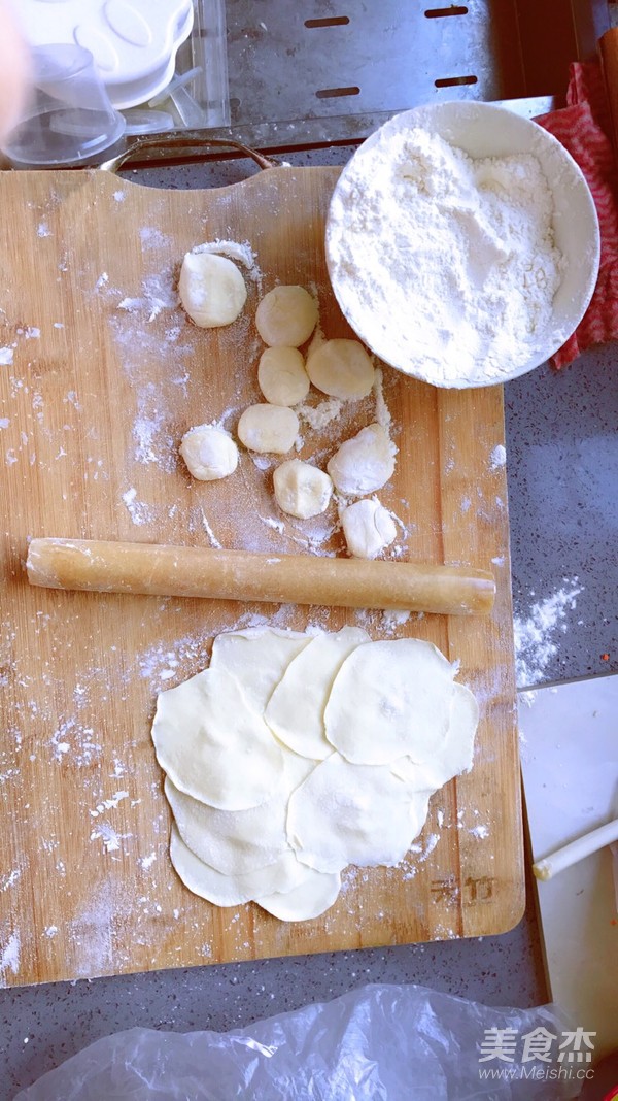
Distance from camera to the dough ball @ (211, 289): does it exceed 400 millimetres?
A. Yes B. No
A. Yes
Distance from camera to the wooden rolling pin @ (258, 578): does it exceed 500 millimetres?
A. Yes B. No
A. Yes
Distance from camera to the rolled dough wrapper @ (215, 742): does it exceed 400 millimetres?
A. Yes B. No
A. Yes
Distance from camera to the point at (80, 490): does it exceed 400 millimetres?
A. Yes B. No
A. Yes
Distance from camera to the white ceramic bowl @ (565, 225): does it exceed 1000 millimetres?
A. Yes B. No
B. No
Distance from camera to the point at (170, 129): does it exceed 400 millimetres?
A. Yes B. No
A. Yes
